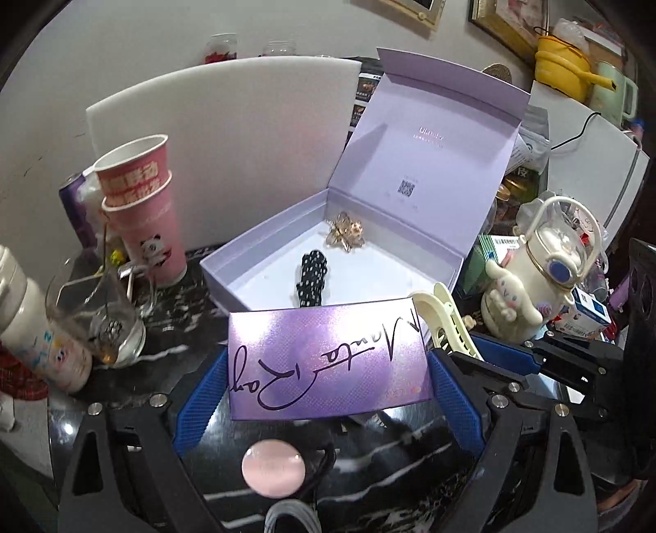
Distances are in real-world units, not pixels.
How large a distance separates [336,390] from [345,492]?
0.15 metres

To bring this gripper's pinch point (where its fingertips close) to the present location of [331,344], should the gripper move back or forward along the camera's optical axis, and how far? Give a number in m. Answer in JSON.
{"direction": "back", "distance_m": 0.026}

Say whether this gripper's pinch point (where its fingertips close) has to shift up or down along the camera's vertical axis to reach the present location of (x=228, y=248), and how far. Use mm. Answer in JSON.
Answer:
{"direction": "up", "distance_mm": 67}

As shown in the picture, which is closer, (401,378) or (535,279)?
(401,378)

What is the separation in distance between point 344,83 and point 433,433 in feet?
1.33

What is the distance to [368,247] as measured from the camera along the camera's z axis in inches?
14.21

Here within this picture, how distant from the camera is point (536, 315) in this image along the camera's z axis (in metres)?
0.19

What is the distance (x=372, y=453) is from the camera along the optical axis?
18.1 cm

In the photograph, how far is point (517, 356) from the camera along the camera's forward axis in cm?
11.8

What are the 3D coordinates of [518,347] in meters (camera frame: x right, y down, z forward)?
(0.121, 0.045, 0.121)

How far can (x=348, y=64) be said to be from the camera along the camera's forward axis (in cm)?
22.6

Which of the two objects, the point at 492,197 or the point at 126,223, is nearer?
the point at 126,223

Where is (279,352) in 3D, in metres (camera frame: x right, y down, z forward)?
(-0.020, 0.032, 0.102)

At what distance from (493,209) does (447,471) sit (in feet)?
1.01

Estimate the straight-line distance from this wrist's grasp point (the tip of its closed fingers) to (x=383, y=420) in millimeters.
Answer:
134

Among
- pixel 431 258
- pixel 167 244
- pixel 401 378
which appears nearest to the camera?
pixel 401 378

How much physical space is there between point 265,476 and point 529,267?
0.32 meters

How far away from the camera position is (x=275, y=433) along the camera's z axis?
18.8 centimetres

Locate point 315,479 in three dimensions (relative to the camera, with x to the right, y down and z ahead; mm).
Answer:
(-10, 171, 162)

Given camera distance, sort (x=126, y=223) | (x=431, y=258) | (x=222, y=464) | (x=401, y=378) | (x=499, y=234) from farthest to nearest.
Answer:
(x=499, y=234), (x=431, y=258), (x=126, y=223), (x=222, y=464), (x=401, y=378)

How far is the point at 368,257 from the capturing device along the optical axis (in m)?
0.35

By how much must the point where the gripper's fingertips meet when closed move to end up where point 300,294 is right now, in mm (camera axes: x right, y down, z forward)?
(-28, -16, 137)

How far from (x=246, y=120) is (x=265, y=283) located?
19.8cm

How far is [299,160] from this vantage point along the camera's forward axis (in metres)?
0.31

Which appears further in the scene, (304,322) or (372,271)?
(372,271)

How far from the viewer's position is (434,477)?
16.2 cm

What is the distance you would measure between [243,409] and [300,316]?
0.05 meters
